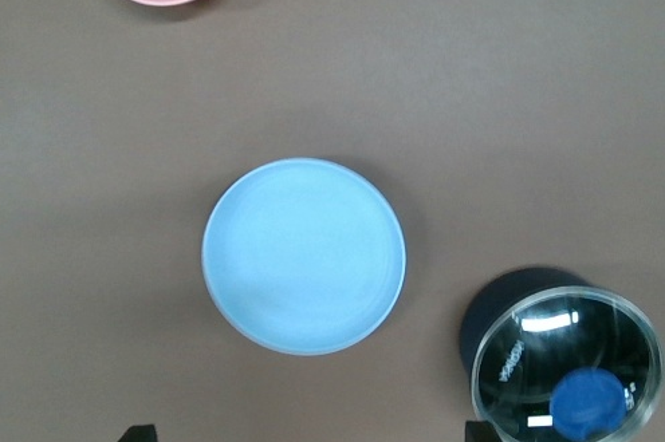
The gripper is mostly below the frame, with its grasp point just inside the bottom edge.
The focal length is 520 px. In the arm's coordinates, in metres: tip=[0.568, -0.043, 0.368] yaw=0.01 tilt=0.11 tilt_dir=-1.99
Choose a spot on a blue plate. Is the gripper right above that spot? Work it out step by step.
Blue plate: at (303, 240)
Going straight down, the gripper lands at: (348, 224)
Error right in the picture ≈ -0.046 m
Error up in the picture ≈ -0.017 m
Picture right, in the arm's axes = (cos(yaw), sin(yaw)) = (cos(0.01), sin(0.01)) = (1.000, 0.010)
Picture up, in the arm's axes = (-sin(yaw), cos(yaw)) = (-0.010, 1.000)
Move = error right × picture right + error up × picture up = -0.046 × (1.000, 0.010) + (-0.017) × (-0.010, 1.000) = (-0.046, -0.017) m
New position = tip + move = (0.568, -0.043) + (-0.046, -0.017) = (0.522, -0.060) m
Length of the move = √((-0.046)² + (-0.017)²) = 0.049 m
Lined up (within 0.02 m)? 0.049 ≥ 0.02, so no
